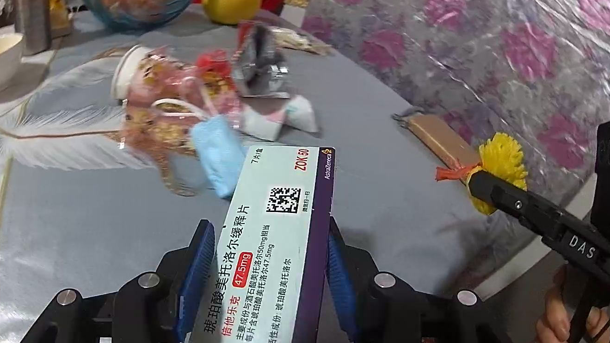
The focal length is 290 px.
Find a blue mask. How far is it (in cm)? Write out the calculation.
Location: (216, 154)
Opposite edges: (201, 166), (244, 146)
Apparent size = √((244 − 201)² + (166 − 146)²) = 47 px
Real size ≈ 3.8 cm
Depth = focal length × real size ÷ apparent size = 290 × 3.8 ÷ 47 = 23.4 cm
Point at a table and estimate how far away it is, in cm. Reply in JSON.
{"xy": [58, 228], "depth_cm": 16.0}
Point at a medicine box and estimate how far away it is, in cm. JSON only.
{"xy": [267, 255], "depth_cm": 10.2}
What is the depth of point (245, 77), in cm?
27.2
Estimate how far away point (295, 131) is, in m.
0.315
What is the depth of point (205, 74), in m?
0.270
